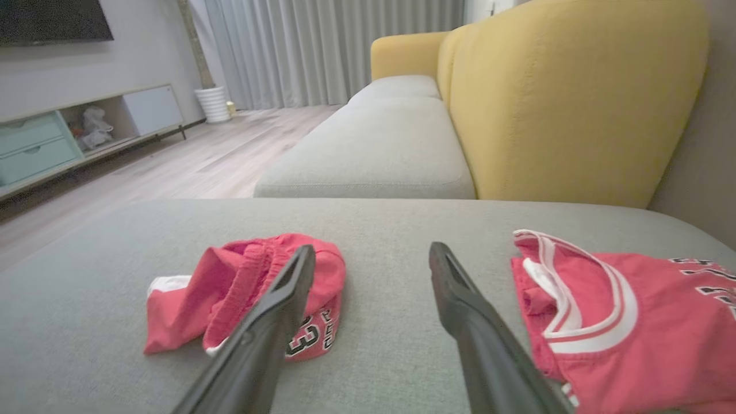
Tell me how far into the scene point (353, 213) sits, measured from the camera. 450 mm
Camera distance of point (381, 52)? 2553 mm
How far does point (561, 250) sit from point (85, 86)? 3239 mm
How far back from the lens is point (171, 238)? 430 mm
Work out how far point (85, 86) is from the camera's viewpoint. 2108 mm
